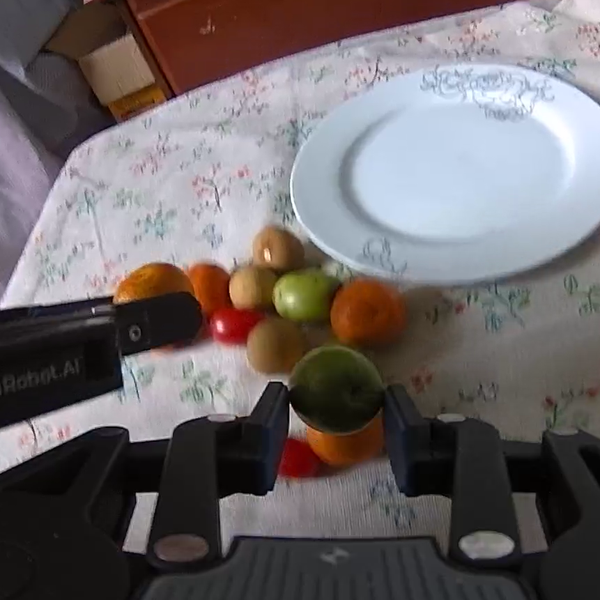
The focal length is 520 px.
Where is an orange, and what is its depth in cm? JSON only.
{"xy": [368, 309], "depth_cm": 22.6}
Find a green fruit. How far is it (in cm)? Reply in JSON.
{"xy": [338, 388], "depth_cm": 13.5}
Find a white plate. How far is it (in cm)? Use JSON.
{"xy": [450, 174], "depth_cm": 29.9}
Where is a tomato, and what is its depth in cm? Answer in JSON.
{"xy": [229, 325], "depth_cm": 25.8}
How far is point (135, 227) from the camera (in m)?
0.37
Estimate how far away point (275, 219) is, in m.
0.32
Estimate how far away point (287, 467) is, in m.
0.20
